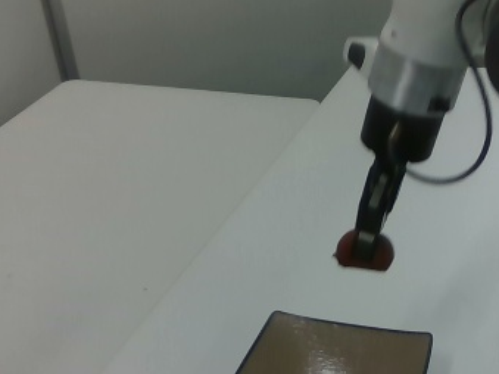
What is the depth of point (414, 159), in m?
0.876
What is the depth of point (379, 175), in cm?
88.5
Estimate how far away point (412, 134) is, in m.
0.858
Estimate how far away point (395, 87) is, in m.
0.830
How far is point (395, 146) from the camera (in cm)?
86.5
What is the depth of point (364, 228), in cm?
94.3
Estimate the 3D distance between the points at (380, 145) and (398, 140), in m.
0.018
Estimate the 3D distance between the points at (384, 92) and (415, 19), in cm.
7.3
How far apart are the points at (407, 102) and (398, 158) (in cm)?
6.1
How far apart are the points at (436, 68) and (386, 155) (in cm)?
10.0
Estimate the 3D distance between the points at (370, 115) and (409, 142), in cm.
4.8
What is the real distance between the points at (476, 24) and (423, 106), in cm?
8.5
